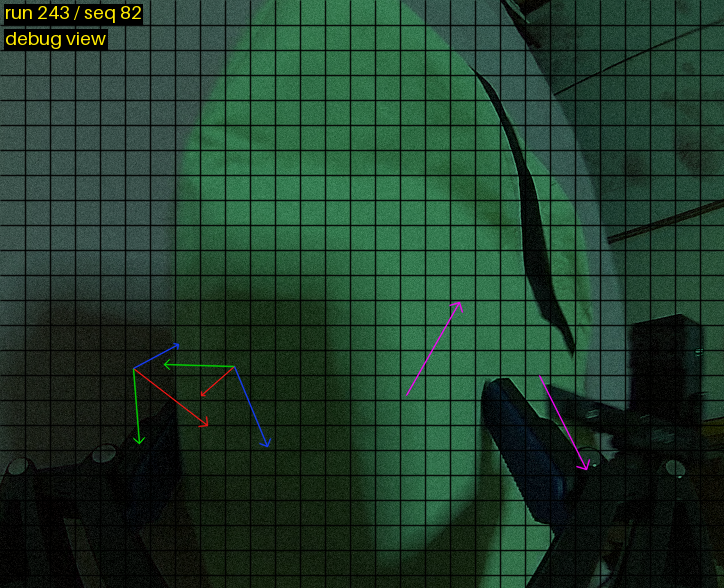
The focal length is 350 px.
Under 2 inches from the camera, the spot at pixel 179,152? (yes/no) No.
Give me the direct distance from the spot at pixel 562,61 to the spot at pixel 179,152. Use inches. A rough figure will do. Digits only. 68
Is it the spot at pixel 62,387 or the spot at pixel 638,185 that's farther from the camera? spot at pixel 638,185
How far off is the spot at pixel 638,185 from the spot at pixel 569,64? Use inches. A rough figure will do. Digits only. 26
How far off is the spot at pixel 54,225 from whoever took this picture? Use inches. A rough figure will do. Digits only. 4
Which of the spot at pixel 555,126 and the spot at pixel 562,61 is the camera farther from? spot at pixel 562,61
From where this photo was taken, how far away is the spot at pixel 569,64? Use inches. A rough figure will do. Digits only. 44
